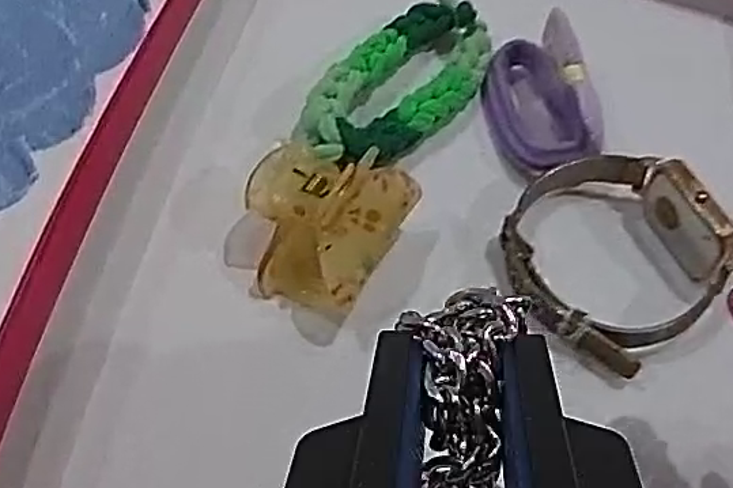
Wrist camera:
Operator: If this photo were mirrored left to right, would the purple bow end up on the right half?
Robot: no
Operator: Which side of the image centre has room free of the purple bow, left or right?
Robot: left
